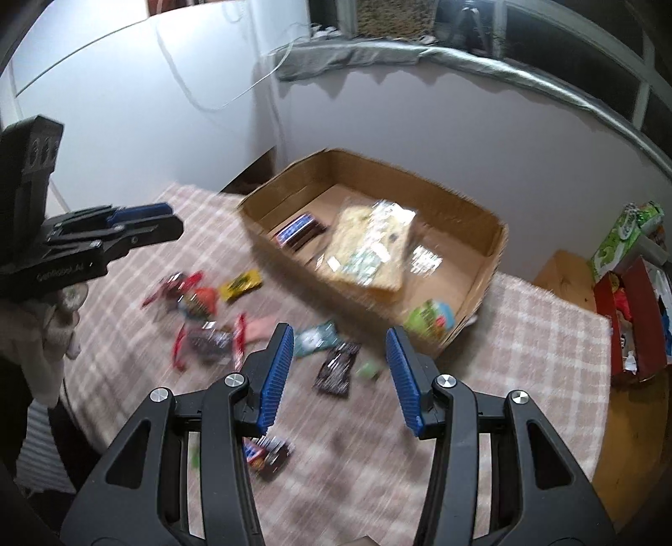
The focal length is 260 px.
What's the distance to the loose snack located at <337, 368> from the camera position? Approximately 210 mm.
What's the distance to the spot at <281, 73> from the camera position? Approximately 557 mm.
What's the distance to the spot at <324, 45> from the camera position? Approximately 486 mm.
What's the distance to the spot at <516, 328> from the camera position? Approximately 218 mm.
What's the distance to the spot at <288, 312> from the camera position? Approximately 258 mm.
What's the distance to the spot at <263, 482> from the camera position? Approximately 151 mm.
